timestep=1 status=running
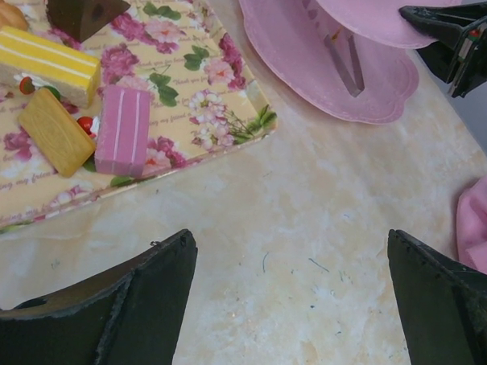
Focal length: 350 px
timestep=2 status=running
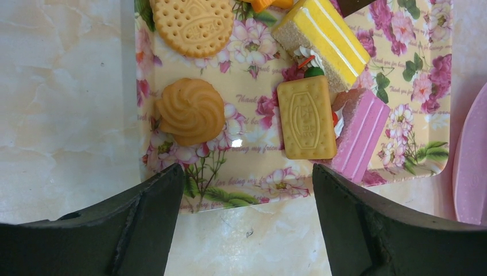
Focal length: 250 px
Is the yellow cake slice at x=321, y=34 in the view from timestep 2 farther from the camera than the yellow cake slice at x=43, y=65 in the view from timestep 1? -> No
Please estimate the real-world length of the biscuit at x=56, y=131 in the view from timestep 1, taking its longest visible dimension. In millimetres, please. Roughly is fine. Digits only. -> 56
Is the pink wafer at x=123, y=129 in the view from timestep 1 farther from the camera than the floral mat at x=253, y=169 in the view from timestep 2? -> Yes
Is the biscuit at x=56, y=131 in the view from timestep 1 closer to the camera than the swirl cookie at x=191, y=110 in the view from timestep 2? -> No
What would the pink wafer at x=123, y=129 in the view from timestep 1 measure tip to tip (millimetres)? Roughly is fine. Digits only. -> 69
